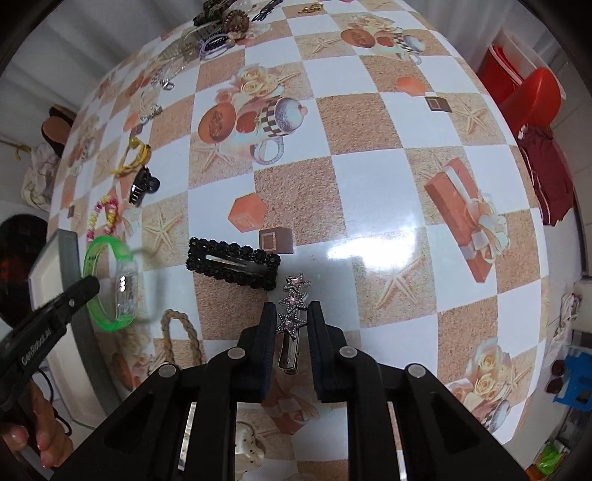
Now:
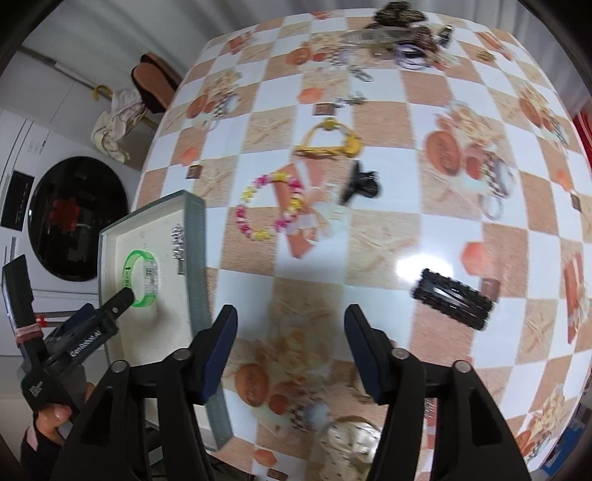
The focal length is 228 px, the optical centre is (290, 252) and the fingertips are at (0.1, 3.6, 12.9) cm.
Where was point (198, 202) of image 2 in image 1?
[70, 235]
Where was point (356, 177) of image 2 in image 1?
[136, 182]
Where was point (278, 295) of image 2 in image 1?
[114, 291]
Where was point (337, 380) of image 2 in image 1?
[160, 355]
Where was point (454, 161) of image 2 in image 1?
[225, 126]
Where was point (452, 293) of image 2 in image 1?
[223, 255]
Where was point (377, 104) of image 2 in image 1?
[170, 108]
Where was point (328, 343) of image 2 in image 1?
[145, 325]
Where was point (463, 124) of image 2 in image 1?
[246, 85]
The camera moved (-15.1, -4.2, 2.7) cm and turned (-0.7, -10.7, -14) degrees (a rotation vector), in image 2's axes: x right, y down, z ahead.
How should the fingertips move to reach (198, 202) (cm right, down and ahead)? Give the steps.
Match in image 1: (70, 235)
Lens distortion: too large to triangulate
Depth by eye ≈ 23.4 cm
Right of the camera ≈ -10.1 cm
Down from the camera ≈ -5.5 cm
Offset = (right, down, depth) - fingertips = (-10.1, -5.5, 23.4) - (0.1, 3.6, 12.9) = (-10.2, -9.1, 10.5) cm
Would closing now pinch that exact spot? no
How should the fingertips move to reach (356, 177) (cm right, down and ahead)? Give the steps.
Match in image 1: (136, 182)
Lens distortion: too large to triangulate
Depth by eye ≈ 17.8 cm
Right of the camera ≈ 5.5 cm
Down from the camera ≈ -6.3 cm
Offset = (right, down, depth) - fingertips = (5.5, -6.3, 17.8) - (0.1, 3.6, 12.9) = (5.4, -9.9, 4.9) cm
Would closing now pinch that exact spot? no
